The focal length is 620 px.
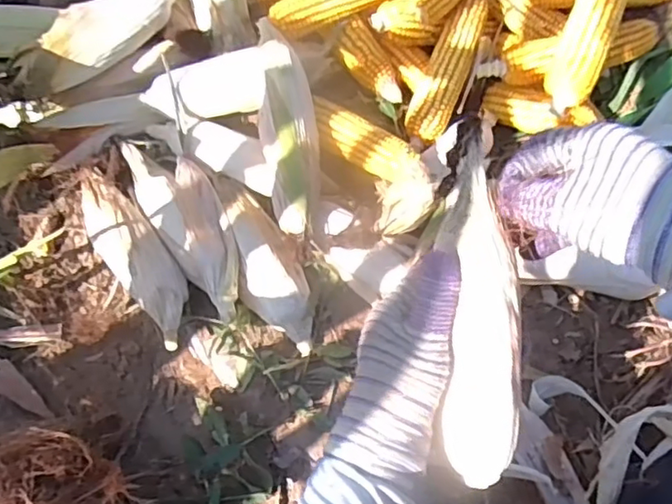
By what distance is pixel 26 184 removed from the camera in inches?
30.08

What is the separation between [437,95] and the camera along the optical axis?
71.9 cm

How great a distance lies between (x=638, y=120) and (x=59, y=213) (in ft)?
2.299

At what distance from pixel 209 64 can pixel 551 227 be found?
1.708 ft

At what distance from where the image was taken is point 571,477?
632 mm

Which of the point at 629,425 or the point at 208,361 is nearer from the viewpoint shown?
the point at 629,425

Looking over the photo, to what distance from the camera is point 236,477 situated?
2.100 feet

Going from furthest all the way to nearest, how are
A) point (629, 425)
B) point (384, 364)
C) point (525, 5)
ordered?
1. point (525, 5)
2. point (629, 425)
3. point (384, 364)

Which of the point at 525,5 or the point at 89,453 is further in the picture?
the point at 525,5

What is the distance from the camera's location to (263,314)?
2.275ft

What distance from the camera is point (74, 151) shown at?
0.749 m

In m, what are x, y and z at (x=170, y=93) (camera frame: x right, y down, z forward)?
(-0.190, -0.180, 0.731)

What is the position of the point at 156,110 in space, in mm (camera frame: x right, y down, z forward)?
(-207, -162, 735)

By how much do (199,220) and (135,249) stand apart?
2.99 inches

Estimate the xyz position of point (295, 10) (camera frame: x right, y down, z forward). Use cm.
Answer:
(-4.5, -27.0, 71.9)

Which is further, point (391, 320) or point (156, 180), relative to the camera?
point (156, 180)

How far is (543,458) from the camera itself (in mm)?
640

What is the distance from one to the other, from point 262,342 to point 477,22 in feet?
1.439

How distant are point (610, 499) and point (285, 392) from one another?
1.173 ft

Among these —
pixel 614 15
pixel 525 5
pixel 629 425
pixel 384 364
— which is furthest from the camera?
pixel 525 5

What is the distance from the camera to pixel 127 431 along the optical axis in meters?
0.667

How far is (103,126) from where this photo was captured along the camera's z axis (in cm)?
75.9

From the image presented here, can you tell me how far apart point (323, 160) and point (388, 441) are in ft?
1.465
